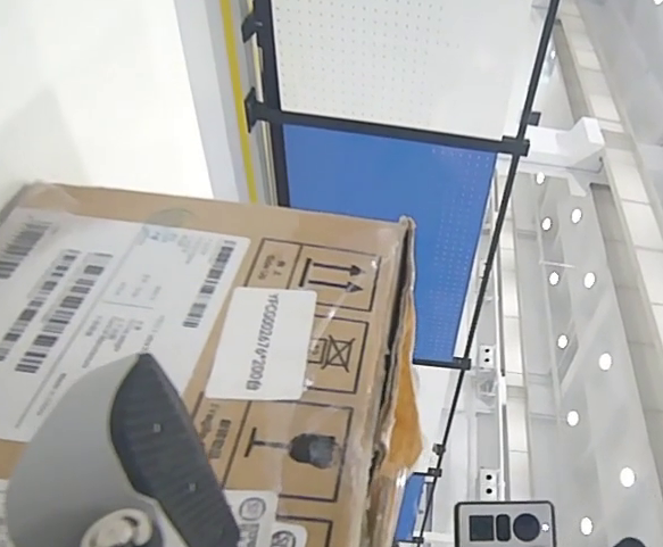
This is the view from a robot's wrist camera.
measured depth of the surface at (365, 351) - 0.17 metres
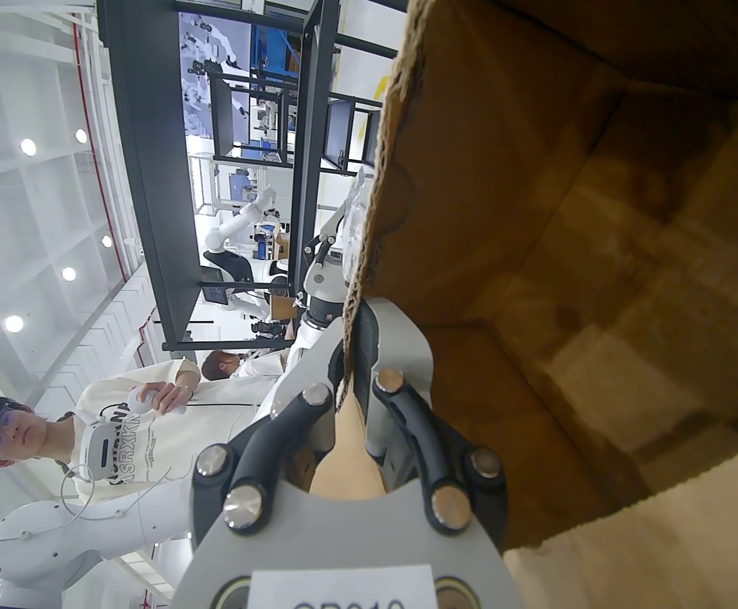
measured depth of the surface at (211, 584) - 0.05 metres
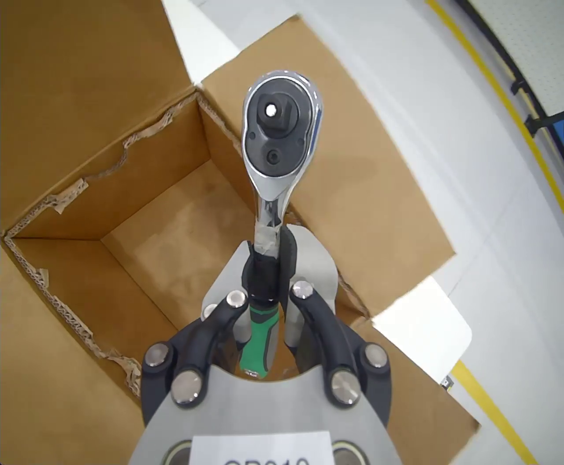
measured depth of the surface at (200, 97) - 0.21 metres
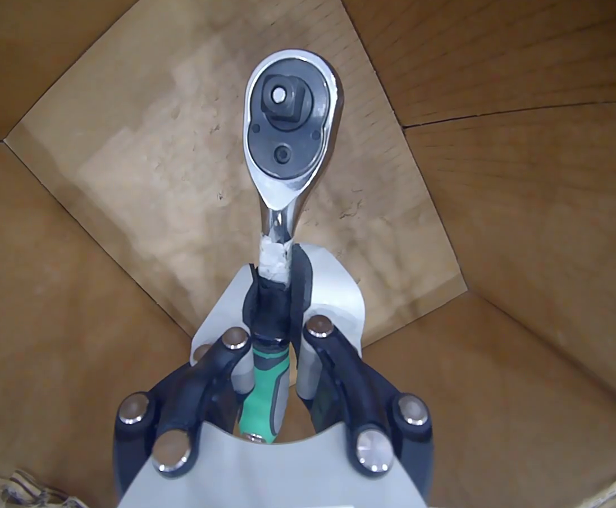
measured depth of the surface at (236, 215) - 0.19 metres
